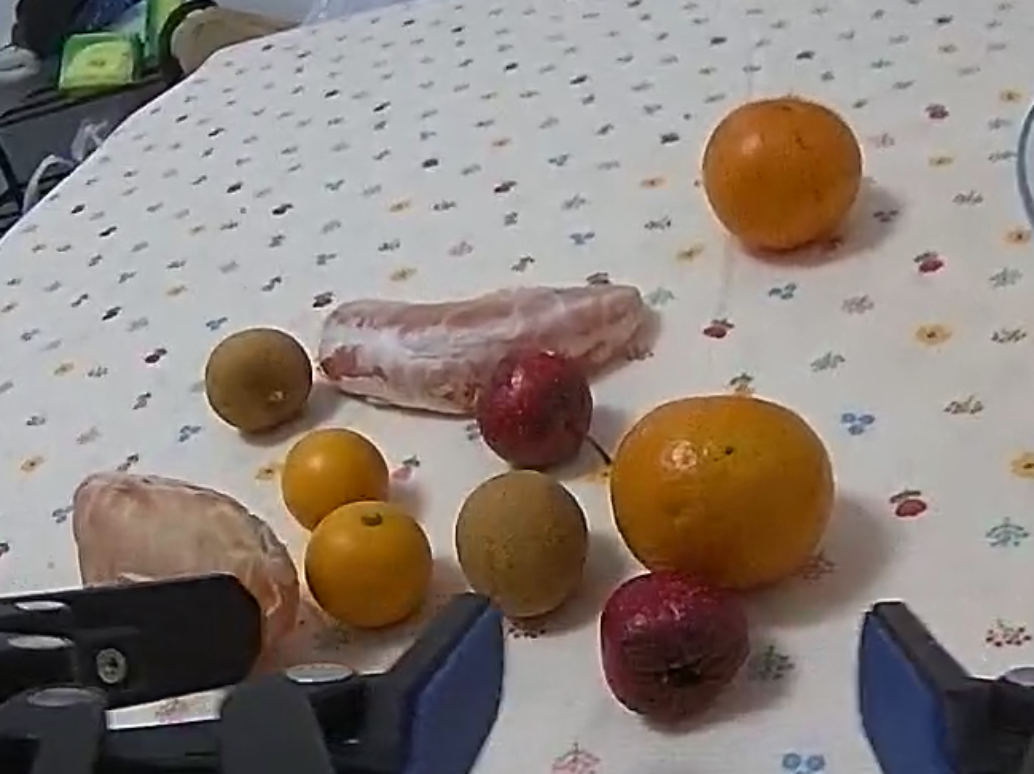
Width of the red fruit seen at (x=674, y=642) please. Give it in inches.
To grasp the red fruit seen at (x=674, y=642), the gripper must open about 1.0 inches.
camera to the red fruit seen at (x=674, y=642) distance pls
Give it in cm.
Relative to the camera, the red fruit seen at (x=674, y=642) sits at a depth of 18.6 centimeters.
